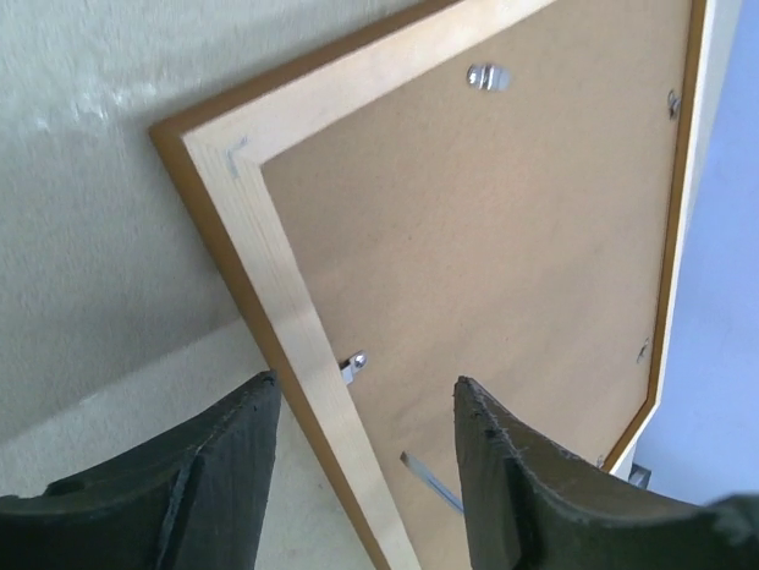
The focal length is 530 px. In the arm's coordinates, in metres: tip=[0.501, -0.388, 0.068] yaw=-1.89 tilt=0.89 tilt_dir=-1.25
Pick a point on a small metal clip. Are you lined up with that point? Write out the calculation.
Small metal clip: pixel (485, 76)
Going straight down, the gripper lands at: (308, 352)
Offset right in the picture ~ 0.087 m
Offset up in the picture ~ 0.085 m
Picture right, in the arm's axes = (cos(yaw), sin(yaw)) = (cos(-1.89), sin(-1.89)) = (-0.314, -0.949)
Picture up, in the arm's axes = (-sin(yaw), cos(yaw)) = (0.949, -0.314)
Move = offset right * picture right + offset up * picture up = 0.087 * (-0.314, -0.949) + 0.085 * (0.949, -0.314) = (0.053, -0.109) m
Target = tip + move = (0.501, -0.388) + (0.053, -0.109) = (0.554, -0.497) m
Distance to move = sqrt(0.053**2 + (-0.109)**2) = 0.121 m
Lined up (within 0.02 m)? 0.121 >= 0.02, so no
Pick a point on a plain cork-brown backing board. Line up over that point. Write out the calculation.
Plain cork-brown backing board: pixel (472, 220)
Going straight down, the gripper lands at: (308, 352)
Offset right in the picture ~ 0.091 m
Offset up in the picture ~ 0.028 m
Picture right, in the arm's axes = (cos(yaw), sin(yaw)) = (cos(-1.89), sin(-1.89)) = (-0.314, -0.949)
Picture up, in the arm's axes = (-sin(yaw), cos(yaw)) = (0.949, -0.314)
Move = offset right * picture right + offset up * picture up = 0.091 * (-0.314, -0.949) + 0.028 * (0.949, -0.314) = (-0.002, -0.095) m
Target = tip + move = (0.501, -0.388) + (-0.002, -0.095) = (0.499, -0.483) m
Distance to move = sqrt((-0.002)**2 + (-0.095)**2) = 0.095 m
Lined up to begin with (within 0.02 m)? 0.095 >= 0.02, so no
